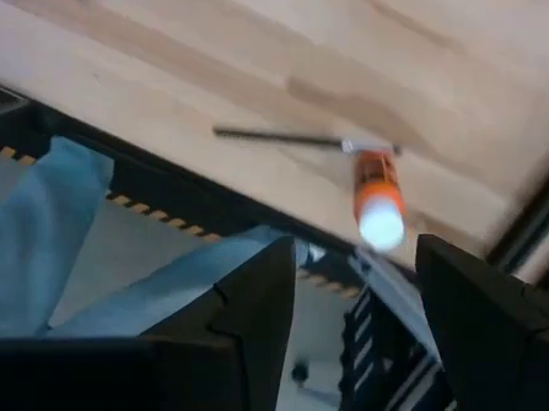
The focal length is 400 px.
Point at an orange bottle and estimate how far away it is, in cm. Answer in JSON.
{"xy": [376, 188], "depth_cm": 26.0}
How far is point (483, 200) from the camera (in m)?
0.335
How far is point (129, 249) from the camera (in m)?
1.410
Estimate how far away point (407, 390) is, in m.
0.413
